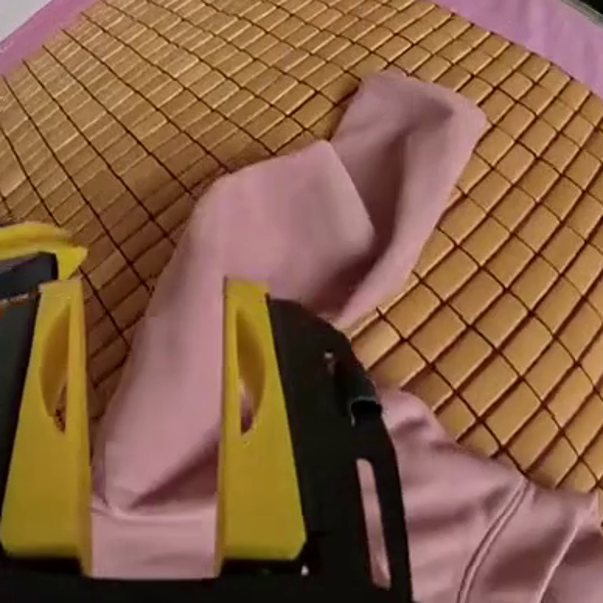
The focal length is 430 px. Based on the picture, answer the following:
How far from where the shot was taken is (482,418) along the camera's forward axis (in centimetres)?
27.6

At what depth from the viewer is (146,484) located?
0.230 meters

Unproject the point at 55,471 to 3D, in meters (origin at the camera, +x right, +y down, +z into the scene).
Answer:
(-0.039, 0.029, 0.061)

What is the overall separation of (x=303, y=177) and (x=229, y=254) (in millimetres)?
73

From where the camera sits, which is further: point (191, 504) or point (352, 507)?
point (191, 504)

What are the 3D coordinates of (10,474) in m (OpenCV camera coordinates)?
(-0.046, 0.030, 0.058)

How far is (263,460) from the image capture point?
0.074 metres

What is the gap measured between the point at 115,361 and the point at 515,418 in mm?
285

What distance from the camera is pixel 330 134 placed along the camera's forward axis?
36.6cm

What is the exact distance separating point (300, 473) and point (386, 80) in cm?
35.8

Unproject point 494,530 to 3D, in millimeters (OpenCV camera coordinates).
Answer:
(125, 133, 241)

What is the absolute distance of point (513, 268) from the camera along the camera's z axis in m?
0.308

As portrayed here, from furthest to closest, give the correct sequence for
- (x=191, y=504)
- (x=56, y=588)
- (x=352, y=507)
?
1. (x=191, y=504)
2. (x=352, y=507)
3. (x=56, y=588)

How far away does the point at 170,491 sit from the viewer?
9.12 inches

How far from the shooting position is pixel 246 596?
0.050m

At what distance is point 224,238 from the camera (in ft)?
0.898

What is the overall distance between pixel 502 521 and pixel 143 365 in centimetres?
23.8

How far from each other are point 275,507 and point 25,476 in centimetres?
4.2

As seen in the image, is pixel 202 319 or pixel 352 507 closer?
pixel 352 507

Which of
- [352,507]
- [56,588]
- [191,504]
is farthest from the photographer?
[191,504]

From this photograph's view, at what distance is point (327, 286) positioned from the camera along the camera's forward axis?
0.300 meters

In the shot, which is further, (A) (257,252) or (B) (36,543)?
(A) (257,252)

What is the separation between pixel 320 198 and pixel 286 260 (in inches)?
1.86
